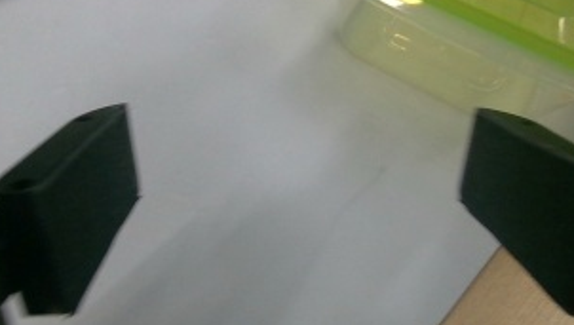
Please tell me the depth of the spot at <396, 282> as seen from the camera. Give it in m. 0.137
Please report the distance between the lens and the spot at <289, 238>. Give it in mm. 139
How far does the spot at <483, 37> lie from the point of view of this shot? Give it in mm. 124
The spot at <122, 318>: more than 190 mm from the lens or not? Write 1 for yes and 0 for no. 0
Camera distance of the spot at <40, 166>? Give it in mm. 71
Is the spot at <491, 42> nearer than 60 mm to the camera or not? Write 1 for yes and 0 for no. 0
